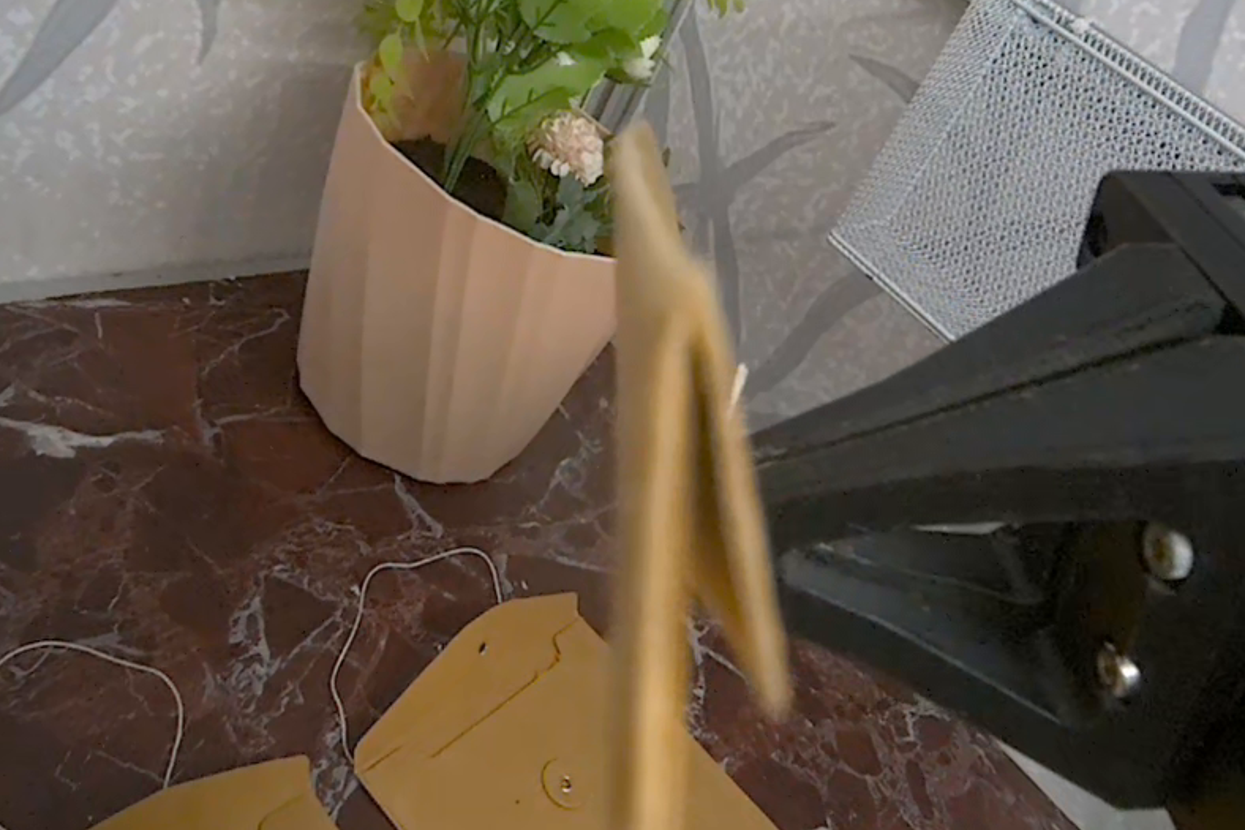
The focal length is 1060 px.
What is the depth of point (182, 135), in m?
0.658
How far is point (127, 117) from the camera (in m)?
0.624
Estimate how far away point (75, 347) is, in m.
0.590
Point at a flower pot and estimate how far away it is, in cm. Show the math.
Position in the image: (452, 320)
Opposite edges: (316, 231), (555, 408)
Apparent size = sqrt((555 - 316)**2 + (408 - 231)**2) = 297 px
True size ~ 16.3 cm
Distance from the camera = focal length * true size / apparent size = 1060 * 16.3 / 297 = 58.2 cm
